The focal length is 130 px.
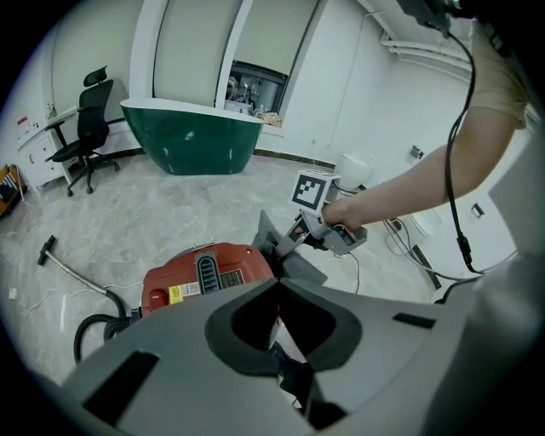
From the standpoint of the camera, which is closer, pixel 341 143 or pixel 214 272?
pixel 214 272

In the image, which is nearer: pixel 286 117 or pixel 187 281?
pixel 187 281

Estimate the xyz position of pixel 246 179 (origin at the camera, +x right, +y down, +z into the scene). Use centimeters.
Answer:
(-28.8, -38.0, 121.9)

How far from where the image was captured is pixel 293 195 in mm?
233

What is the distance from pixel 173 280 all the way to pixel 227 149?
3.486ft

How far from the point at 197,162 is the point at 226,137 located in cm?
33.4

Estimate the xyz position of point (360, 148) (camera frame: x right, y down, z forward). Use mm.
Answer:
(1503, -1232, 1887)

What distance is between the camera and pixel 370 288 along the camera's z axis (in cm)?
74.7

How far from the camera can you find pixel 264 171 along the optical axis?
1424mm

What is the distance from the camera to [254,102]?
135.8 centimetres

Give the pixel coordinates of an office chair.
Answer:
(86, 128)

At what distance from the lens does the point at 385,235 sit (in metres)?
1.275

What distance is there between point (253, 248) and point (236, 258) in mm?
43

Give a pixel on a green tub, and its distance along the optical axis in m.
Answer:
(192, 137), 0.762 m

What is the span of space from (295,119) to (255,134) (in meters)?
0.889

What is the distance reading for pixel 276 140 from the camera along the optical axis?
1.643 meters

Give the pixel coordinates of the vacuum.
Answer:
(204,277)

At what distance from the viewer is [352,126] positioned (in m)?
1.723

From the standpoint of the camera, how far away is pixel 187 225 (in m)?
0.709

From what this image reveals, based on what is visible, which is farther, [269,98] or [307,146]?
[307,146]
